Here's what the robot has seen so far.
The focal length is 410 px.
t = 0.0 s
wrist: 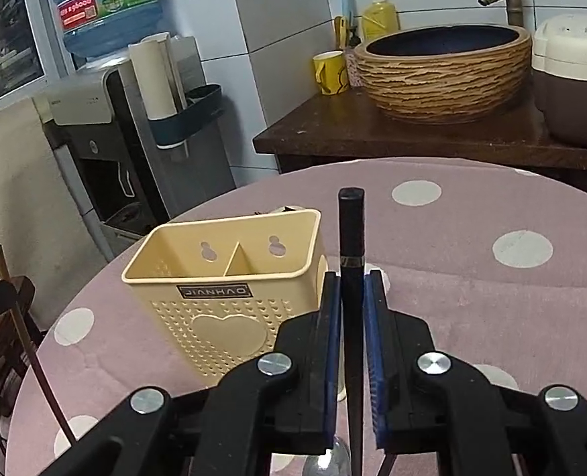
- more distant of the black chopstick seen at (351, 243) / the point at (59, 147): the point at (59, 147)
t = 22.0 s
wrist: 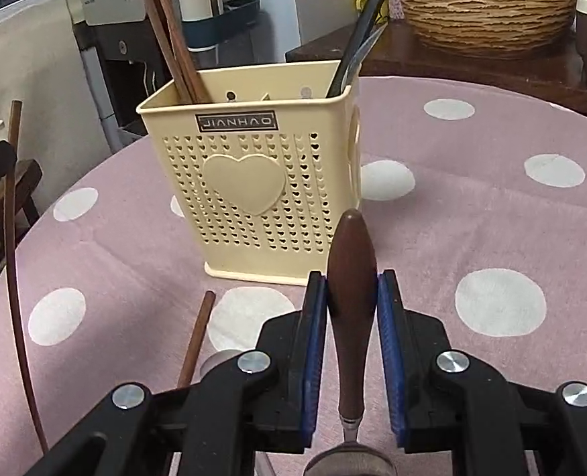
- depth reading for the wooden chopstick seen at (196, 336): 29.5 cm
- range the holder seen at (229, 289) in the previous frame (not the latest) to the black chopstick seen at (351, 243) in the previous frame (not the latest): 16.5 cm
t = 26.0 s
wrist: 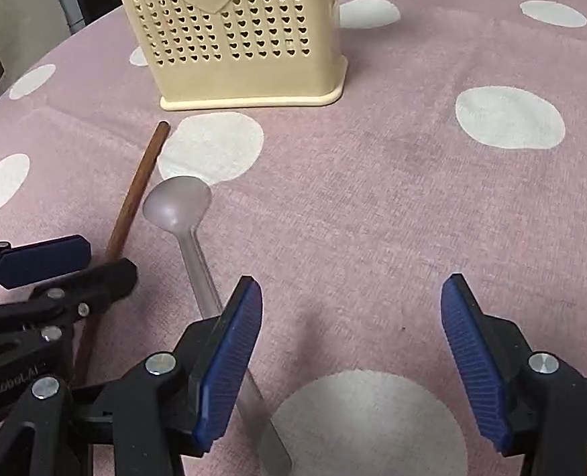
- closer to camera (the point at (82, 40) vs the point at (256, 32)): the point at (256, 32)
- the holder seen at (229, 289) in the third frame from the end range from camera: 26.2 cm
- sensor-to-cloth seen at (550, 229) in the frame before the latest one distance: 31.1 cm
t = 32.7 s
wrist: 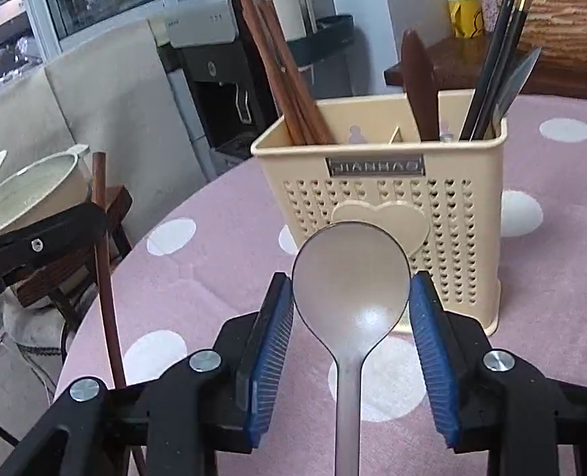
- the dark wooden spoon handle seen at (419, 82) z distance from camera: 16.9 cm
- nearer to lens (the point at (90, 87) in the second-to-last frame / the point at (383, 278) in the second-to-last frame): the point at (383, 278) in the second-to-last frame
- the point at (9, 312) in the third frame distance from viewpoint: 11.2 cm
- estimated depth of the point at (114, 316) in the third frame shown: 18.1 cm
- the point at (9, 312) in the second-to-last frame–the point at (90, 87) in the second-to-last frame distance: 29.2 cm
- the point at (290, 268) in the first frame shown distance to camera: 32.8 cm
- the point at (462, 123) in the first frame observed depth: 70.7 cm
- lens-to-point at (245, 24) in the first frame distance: 83.3 cm
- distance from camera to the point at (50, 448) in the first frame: 33.8 cm
